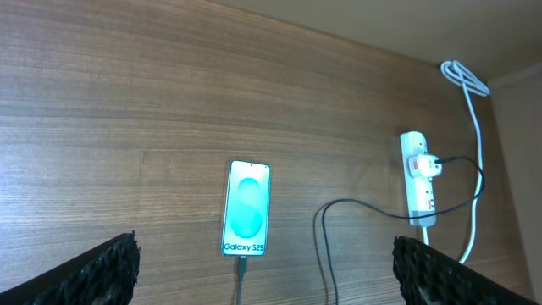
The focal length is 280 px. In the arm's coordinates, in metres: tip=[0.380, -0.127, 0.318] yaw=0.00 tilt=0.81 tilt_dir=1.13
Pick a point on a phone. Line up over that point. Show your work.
Phone: pixel (249, 179)
Where the gripper would land: (175, 230)
Error right in the image ≈ 0.107 m
Error up in the image ≈ 0.082 m
Image right, in the arm's axes = (cos(yaw), sin(yaw)) = (cos(0.00), sin(0.00)) = (1.000, 0.000)
Image up, in the arm's axes = (-sin(yaw), cos(yaw)) = (0.000, 1.000)
Move = error right * image right + error up * image up = 0.107 * (1.000, 0.000) + 0.082 * (0.000, 1.000) = (0.107, 0.082) m
Target = tip + move = (0.380, -0.127) + (0.107, 0.082) = (0.487, -0.045) m
Distance to move = sqrt(0.107^2 + 0.082^2) = 0.135 m
Already lined up (within 0.02 m)? 0.135 >= 0.02, so no
